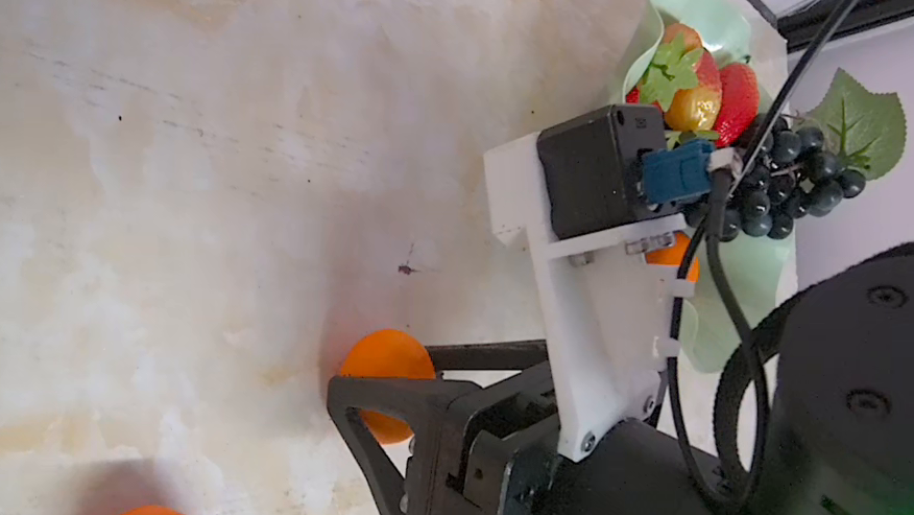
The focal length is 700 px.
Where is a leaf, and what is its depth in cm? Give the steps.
Pixel: (862, 120)
Opposite edges: (826, 95), (903, 151)
Apparent size = √((903 - 826)² + (151 - 95)²) = 95 px
Real size ≈ 6.1 cm
Depth = focal length × real size / apparent size = 700 × 6.1 / 95 = 44.9 cm
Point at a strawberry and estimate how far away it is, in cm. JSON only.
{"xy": [737, 80], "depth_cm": 44.8}
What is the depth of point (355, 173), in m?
0.307
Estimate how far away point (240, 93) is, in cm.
26.8
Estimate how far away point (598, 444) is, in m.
0.210
